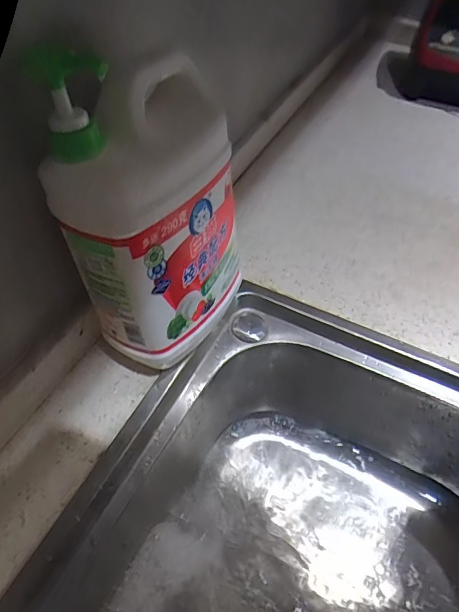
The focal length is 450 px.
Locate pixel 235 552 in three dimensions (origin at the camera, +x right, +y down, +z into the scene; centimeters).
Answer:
(0.6, 25.3, 45.9)

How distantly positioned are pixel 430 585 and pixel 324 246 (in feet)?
1.267

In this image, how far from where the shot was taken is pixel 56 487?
1.152ft

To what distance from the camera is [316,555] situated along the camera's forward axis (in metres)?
0.477

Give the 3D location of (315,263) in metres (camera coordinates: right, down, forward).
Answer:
(0.104, -0.052, 0.540)

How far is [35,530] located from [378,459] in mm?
384

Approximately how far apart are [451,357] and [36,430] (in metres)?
0.399

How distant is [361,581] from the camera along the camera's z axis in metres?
0.470

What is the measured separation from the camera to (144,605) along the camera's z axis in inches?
16.16

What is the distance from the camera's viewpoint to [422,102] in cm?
80.8

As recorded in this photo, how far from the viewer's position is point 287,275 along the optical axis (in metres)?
0.519

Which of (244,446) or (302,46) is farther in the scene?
(302,46)

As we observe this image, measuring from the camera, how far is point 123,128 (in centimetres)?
28.8

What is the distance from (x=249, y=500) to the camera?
1.700ft

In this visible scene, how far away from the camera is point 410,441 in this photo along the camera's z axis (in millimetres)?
501

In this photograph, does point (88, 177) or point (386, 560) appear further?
point (386, 560)

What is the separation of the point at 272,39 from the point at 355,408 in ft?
2.259

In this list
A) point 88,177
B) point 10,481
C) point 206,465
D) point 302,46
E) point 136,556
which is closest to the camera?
point 88,177

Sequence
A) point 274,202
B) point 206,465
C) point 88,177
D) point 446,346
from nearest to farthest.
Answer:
point 88,177 → point 446,346 → point 206,465 → point 274,202

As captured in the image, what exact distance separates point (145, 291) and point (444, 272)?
37.9 centimetres

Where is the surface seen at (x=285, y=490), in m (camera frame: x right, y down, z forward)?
(0.067, 0.221, 0.533)

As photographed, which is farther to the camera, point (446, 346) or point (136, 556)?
point (446, 346)

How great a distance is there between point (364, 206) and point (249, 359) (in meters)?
0.285
